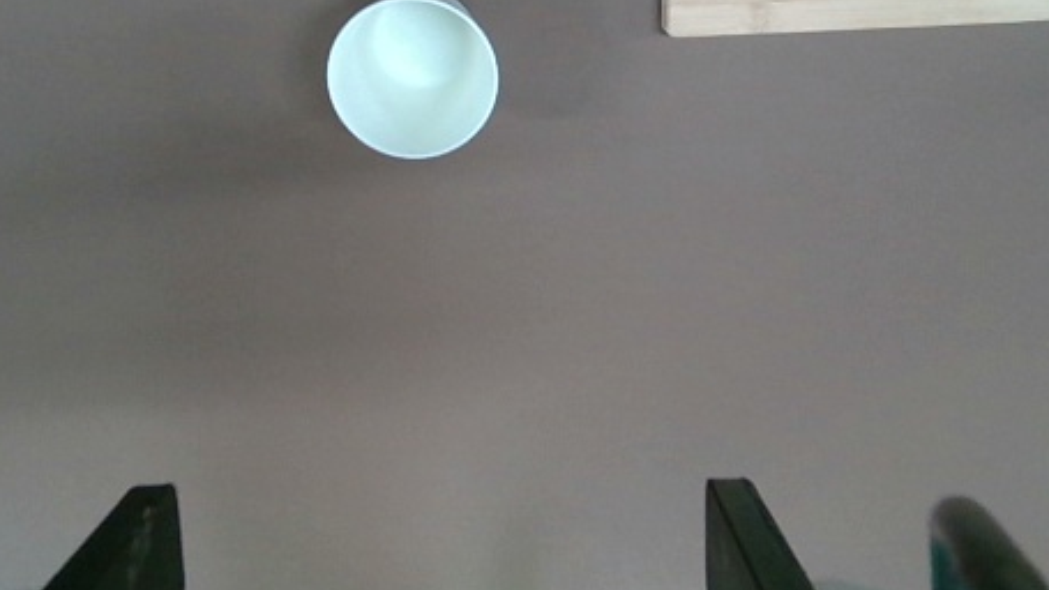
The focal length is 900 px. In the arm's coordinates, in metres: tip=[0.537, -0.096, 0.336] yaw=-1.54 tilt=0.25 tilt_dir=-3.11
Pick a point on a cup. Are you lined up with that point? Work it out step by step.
Cup: pixel (411, 63)
Going straight down, the gripper lands at: (470, 77)
Gap right in the picture ≈ -0.033 m
Gap up in the picture ≈ -0.002 m
Picture right, in the arm's axes = (cos(yaw), sin(yaw)) = (cos(-1.54), sin(-1.54)) = (0.031, -1.000)
Picture up, in the arm's axes = (-sin(yaw), cos(yaw)) = (1.000, 0.031)
Move = gap right * picture right + gap up * picture up = -0.033 * (0.031, -1.000) + (-0.002) * (1.000, 0.031) = (-0.003, 0.033) m
Target = tip + move = (0.537, -0.096) + (-0.003, 0.033) = (0.534, -0.063) m
Length of the move = sqrt((-0.003)^2 + 0.033^2) = 0.033 m
Lined up (within 0.02 m)? 0.033 >= 0.02, so no
